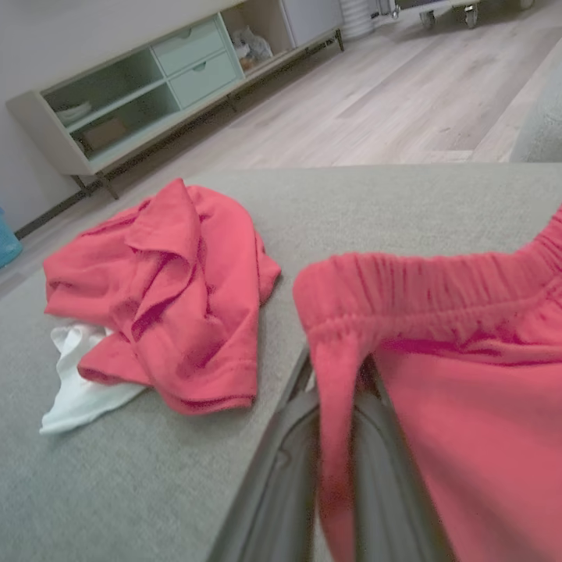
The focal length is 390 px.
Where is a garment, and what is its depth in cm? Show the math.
Pixel: (162, 275)
Opposite edges: (79, 368), (271, 259)
Size in the image = √((271 - 79)² + (368 - 259)²) = 221 px
True size ≈ 12.5 cm
Depth = focal length × true size / size in the image = 390 × 12.5 / 221 = 22.1 cm
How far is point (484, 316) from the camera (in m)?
0.120
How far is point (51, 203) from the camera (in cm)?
182.3
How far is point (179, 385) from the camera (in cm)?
17.0
